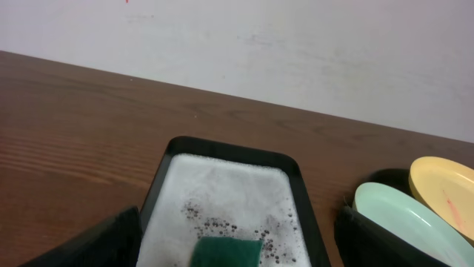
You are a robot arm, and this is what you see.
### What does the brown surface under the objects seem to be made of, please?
Wood, or a wood-effect material

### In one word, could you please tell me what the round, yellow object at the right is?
Plate

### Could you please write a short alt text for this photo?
A dark-rimmed tray holding a green item sits on a brown surface beside some colourful dishes.

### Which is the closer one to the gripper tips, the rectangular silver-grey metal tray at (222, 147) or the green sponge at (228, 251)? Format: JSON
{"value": "green sponge"}

